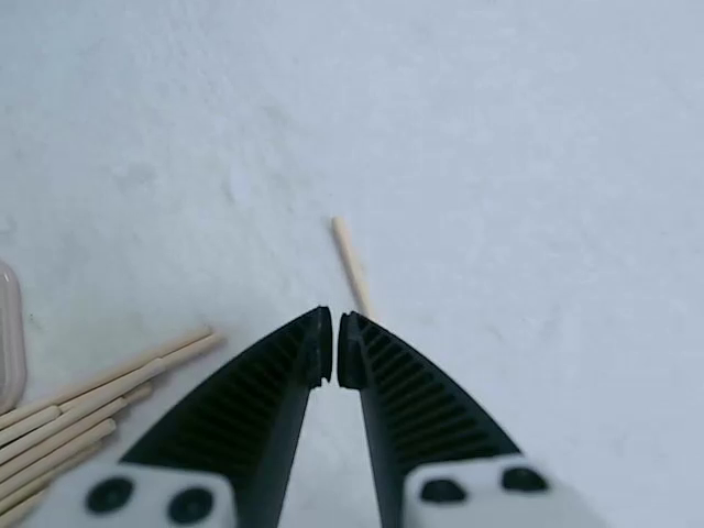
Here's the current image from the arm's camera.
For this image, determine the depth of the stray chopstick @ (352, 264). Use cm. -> 21.0 cm or so.
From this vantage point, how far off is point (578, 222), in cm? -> 20.5 cm or so.
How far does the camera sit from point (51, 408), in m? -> About 0.212 m from the camera.
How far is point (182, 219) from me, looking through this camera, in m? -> I'd estimate 0.219 m.
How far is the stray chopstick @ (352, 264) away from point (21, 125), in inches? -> It's about 6.5 in.
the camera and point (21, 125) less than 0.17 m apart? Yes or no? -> no
